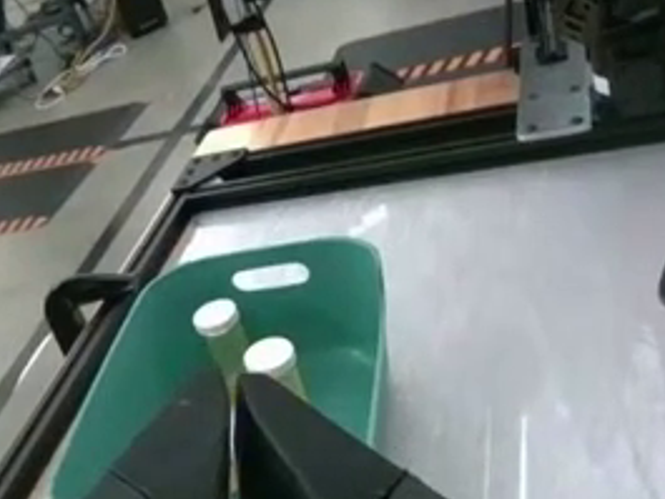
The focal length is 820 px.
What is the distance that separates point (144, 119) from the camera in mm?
3370

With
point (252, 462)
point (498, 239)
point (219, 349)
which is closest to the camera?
point (252, 462)

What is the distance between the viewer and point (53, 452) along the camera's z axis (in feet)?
1.64

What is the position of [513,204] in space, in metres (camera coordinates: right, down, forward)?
(0.120, -0.031, 0.603)

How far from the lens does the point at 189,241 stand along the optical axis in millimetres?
682

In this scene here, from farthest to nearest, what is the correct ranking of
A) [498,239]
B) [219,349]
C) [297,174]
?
[297,174] → [498,239] → [219,349]

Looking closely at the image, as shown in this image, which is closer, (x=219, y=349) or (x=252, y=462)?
(x=252, y=462)

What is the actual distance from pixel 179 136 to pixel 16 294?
3.154 ft

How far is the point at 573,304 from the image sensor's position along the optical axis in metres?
0.50

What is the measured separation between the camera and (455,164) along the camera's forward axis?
2.150ft

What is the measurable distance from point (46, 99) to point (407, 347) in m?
3.93

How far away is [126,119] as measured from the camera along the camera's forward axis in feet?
11.26

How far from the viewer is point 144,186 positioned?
283.9 cm

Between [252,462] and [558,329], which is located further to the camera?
[558,329]

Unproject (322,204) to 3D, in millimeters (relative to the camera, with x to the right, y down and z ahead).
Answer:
(-12, -36, 673)

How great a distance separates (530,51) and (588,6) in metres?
0.15

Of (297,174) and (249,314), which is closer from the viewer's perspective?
(249,314)

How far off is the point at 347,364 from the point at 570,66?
0.35 metres

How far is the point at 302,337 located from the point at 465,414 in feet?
0.36

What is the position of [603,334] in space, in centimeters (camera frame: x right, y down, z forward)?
(14.1, 4.7, 47.7)

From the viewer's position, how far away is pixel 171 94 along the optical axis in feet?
11.59

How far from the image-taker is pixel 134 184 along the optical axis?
2.89 metres

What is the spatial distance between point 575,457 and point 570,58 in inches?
15.73
